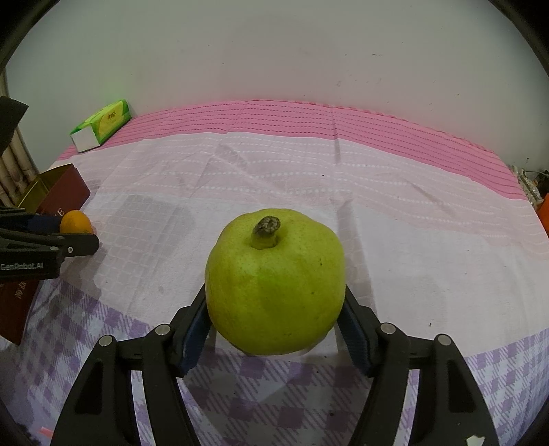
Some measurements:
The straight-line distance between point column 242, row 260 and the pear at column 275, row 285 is 1.4 cm.
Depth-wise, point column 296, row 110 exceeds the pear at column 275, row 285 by 22.7 cm.
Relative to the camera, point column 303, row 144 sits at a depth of 22.6 cm.
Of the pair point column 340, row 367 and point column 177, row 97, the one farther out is point column 177, row 97.
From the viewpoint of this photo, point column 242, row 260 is 7.3 cm away.
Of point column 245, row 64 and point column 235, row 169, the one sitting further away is point column 245, row 64.
